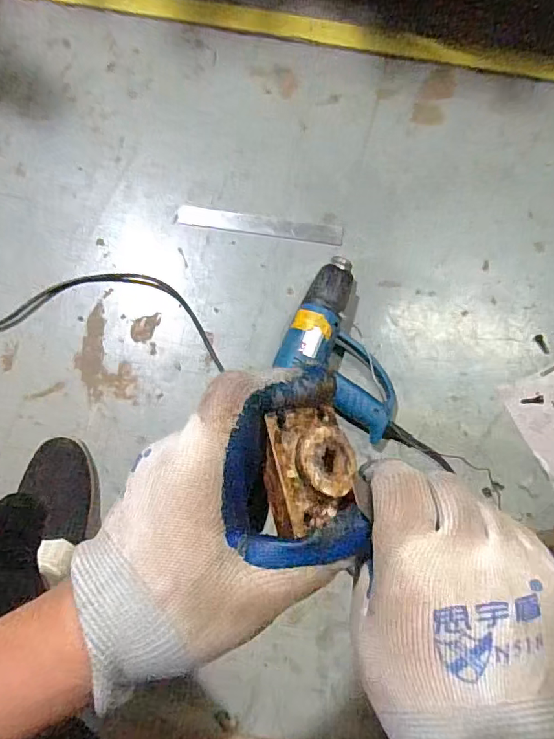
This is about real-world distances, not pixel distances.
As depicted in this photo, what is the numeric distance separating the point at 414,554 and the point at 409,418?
1.853ft

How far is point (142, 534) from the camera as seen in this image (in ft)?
0.60

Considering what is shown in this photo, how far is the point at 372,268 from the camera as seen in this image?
30.74 inches

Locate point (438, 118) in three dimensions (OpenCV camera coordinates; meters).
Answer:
(0.273, -0.425, 0.823)

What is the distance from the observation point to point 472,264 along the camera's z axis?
0.78 m

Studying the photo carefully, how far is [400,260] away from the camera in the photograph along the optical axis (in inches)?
30.72

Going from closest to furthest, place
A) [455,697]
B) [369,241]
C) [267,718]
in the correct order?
[455,697], [267,718], [369,241]

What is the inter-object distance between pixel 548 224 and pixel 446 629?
80.5 cm

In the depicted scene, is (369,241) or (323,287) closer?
(323,287)

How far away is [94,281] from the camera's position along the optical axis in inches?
30.52

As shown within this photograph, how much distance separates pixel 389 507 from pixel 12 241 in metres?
0.81

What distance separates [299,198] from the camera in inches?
31.78

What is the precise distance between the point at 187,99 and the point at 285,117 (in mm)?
174

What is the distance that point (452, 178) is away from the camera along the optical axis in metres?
0.80

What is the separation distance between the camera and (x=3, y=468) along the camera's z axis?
729 mm

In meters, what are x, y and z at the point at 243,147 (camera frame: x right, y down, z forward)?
(-0.059, -0.383, 0.837)

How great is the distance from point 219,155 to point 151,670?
80.4 cm

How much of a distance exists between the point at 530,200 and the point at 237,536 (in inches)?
32.86

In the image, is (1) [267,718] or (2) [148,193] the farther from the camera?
(2) [148,193]

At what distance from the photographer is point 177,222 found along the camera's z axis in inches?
30.94

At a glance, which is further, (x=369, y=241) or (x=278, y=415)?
(x=369, y=241)

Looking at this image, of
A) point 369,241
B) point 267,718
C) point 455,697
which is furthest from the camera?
point 369,241

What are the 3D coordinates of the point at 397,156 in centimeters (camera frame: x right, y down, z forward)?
(20.2, -35.7, 81.7)
